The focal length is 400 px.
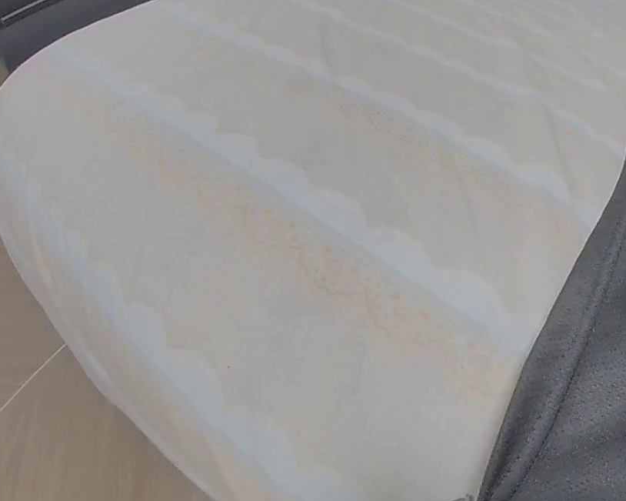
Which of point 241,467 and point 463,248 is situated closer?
point 241,467

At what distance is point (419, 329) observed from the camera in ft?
0.396

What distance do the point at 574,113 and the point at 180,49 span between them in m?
0.248

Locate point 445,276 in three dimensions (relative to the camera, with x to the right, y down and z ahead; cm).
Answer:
(4.4, 0.9, 13.1)

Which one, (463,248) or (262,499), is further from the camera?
(463,248)

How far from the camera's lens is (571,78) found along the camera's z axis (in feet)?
0.797

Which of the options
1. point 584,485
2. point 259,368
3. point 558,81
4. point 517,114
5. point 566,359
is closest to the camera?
point 584,485

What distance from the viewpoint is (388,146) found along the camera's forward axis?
0.178 metres

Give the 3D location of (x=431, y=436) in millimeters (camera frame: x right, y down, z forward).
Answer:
(30, 52, 101)

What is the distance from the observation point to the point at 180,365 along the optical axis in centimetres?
13.1

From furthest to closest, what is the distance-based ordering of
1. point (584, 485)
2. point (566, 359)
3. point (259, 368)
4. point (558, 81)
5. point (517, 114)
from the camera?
point (558, 81), point (517, 114), point (259, 368), point (566, 359), point (584, 485)

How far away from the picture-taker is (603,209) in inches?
5.86

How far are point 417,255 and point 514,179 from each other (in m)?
0.067

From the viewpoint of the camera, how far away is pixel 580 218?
0.477 ft

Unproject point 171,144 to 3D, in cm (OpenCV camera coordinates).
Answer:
(-6.5, -4.7, 18.9)

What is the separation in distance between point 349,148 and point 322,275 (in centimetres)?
6.7

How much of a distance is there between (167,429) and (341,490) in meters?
0.072

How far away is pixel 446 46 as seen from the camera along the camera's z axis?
261 mm

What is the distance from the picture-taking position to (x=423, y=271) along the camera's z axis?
0.439 feet

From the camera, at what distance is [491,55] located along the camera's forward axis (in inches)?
10.09

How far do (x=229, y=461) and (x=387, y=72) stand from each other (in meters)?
0.209

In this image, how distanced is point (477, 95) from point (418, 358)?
0.554 ft

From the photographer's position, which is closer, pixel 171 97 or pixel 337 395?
pixel 337 395
